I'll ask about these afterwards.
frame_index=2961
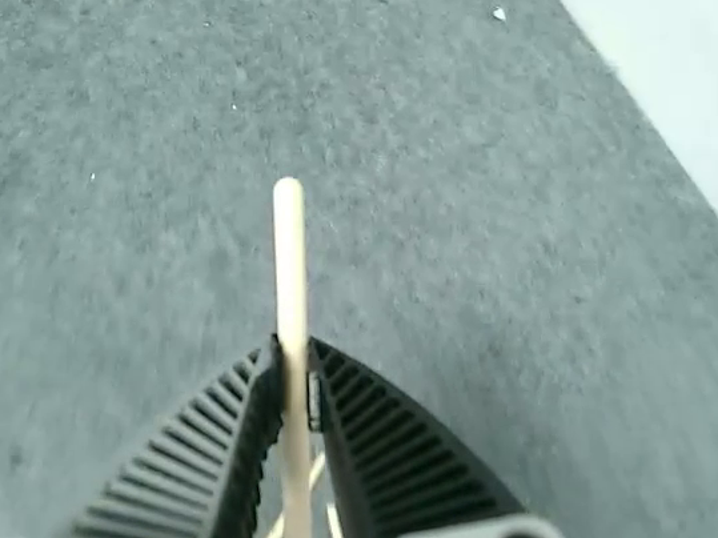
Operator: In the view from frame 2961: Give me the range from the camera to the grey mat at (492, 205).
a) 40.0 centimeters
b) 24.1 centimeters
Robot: a
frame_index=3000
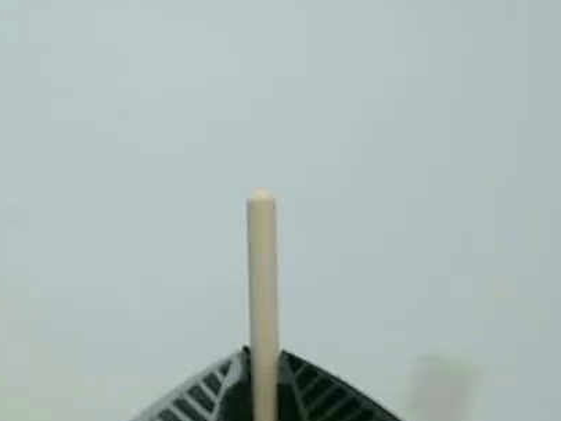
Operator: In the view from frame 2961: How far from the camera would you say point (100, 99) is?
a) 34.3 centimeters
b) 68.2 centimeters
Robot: a
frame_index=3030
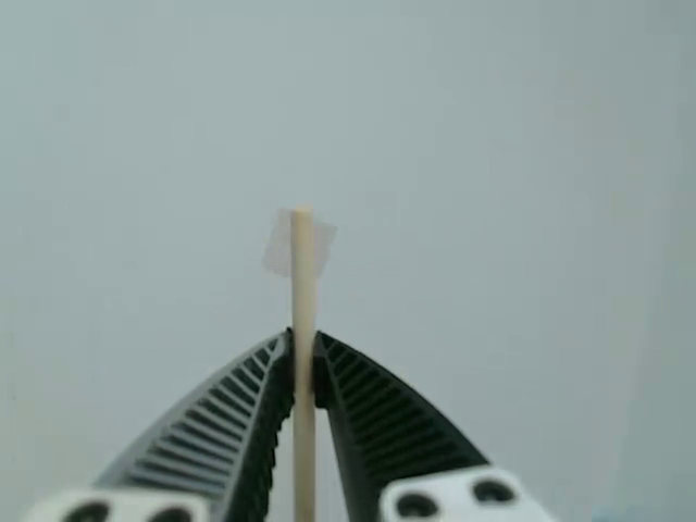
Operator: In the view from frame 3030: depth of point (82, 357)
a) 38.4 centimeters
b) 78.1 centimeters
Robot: a
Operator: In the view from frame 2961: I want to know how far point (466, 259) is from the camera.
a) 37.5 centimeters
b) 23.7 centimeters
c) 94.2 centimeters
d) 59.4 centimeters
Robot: a
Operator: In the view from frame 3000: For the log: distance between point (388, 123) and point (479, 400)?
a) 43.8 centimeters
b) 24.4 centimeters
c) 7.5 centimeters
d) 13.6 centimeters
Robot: b
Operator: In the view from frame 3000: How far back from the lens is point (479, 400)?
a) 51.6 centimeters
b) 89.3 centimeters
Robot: a
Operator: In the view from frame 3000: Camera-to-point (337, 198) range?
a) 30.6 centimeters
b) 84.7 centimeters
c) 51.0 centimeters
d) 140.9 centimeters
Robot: c
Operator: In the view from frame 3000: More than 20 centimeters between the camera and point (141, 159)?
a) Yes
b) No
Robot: a
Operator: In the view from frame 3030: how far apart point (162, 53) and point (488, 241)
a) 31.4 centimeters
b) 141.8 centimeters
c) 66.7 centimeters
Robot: a
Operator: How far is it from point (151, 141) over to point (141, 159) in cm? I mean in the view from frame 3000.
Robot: 1.6 centimeters
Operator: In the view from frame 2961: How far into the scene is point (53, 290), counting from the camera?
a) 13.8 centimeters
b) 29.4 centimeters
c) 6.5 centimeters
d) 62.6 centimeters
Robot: b
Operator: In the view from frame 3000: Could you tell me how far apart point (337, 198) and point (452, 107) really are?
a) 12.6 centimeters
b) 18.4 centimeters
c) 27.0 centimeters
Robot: a
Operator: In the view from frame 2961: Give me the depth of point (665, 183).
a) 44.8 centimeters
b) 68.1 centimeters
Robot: a
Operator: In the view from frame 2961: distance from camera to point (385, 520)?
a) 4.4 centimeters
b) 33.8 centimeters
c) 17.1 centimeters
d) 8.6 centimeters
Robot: d
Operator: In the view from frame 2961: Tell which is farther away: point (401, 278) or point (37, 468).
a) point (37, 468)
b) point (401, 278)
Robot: b
